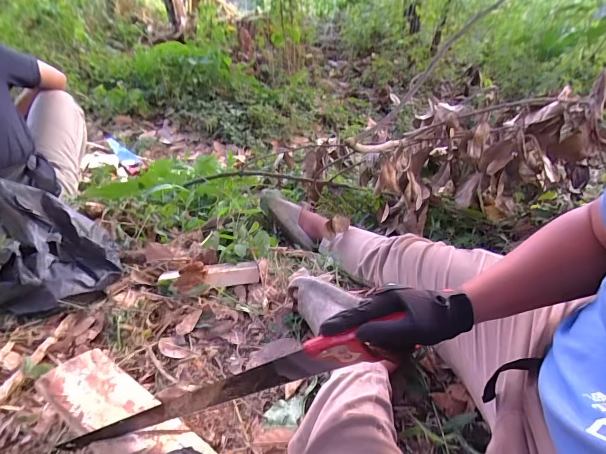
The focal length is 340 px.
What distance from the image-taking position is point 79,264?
0.80 meters

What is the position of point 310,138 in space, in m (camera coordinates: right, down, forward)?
(0.053, -0.573, 2.211)

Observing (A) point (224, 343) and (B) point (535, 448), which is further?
(A) point (224, 343)

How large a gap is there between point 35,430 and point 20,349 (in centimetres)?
19.3

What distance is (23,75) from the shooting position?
4.231 feet

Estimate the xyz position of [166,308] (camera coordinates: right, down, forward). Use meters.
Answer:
(-0.298, 0.178, 0.770)

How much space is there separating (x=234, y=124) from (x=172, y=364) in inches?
71.60

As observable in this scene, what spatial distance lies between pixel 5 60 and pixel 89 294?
3.283 feet

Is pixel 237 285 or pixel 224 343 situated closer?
pixel 224 343

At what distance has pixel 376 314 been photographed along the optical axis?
0.43 meters

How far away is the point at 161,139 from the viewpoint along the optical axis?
2255 millimetres

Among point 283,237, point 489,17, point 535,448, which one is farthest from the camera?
point 283,237

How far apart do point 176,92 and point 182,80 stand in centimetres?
13.8

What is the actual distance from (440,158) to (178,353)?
0.92 meters

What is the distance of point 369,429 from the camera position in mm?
432

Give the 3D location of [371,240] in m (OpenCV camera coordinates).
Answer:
(0.184, 0.036, 0.904)

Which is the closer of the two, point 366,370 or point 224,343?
point 366,370

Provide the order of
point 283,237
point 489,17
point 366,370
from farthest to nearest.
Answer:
point 283,237 → point 489,17 → point 366,370

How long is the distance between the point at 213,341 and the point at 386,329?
0.42m

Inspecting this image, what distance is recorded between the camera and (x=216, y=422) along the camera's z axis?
1.839ft

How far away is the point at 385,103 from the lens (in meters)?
2.52

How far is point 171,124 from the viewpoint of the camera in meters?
2.36

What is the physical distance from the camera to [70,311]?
0.75 metres
